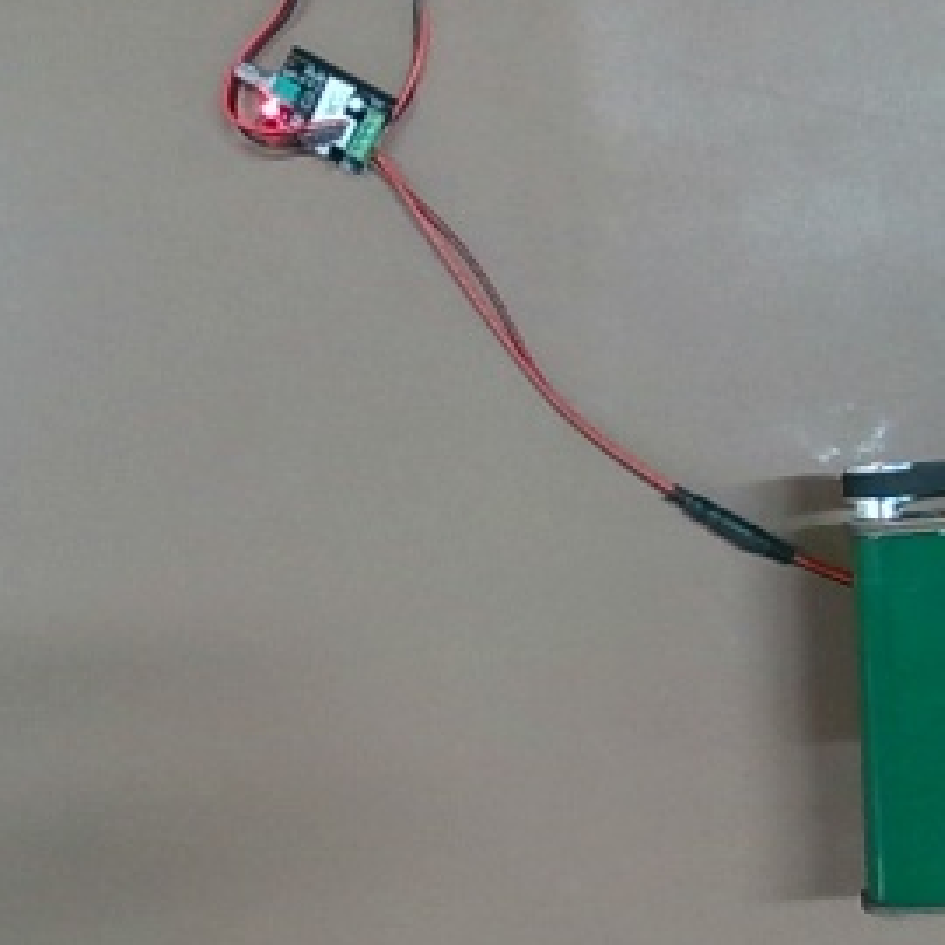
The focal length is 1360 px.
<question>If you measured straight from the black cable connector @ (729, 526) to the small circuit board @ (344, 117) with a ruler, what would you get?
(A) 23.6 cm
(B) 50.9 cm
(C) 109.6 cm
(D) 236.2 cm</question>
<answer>(A) 23.6 cm</answer>
